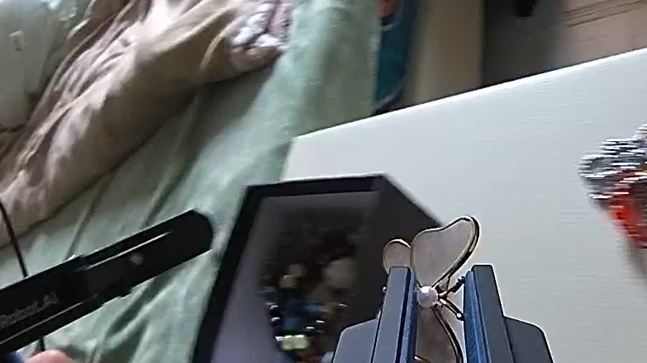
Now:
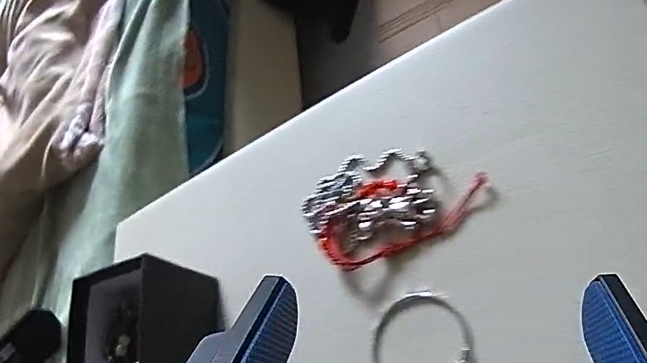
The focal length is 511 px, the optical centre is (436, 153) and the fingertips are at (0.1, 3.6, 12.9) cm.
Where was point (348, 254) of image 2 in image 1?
[645, 229]
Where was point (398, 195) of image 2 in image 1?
out of view
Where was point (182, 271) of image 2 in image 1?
[412, 209]
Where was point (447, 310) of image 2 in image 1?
out of view
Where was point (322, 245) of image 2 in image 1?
[614, 213]
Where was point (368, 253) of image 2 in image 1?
out of view
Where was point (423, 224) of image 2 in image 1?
out of view
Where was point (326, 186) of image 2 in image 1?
[619, 149]
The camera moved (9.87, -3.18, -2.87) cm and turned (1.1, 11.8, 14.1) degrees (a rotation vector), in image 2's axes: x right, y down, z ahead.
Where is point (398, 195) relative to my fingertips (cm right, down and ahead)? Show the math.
Match in image 1: out of view, so can't triangulate
Depth by eye ≈ 25.5 cm
Right of the camera = (x - centre x) · depth / focal length = (398 - 436) · 25.5 / 511 = -1.9 cm
Down from the camera = (y - centre y) · depth / focal length = (195 - 153) · 25.5 / 511 = 2.1 cm
From the fingertips = (right, down, depth) - fingertips = (-1.9, 2.1, 25.5) - (0.1, 3.6, 12.9) = (-2.0, -1.5, 12.6) cm
Between the fingers? no
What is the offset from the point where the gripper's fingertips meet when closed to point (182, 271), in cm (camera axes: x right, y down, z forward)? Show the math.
Match in image 1: (412, 209)
Lens distortion: too large to triangulate
Depth by eye ≈ 27.3 cm
Right of the camera ≈ -15.3 cm
Down from the camera ≈ 7.1 cm
From the fingertips = (right, down, depth) - fingertips = (-15.3, 7.1, 27.3) - (0.1, 3.6, 12.9) = (-15.4, 3.5, 14.4) cm
Between the fingers? no
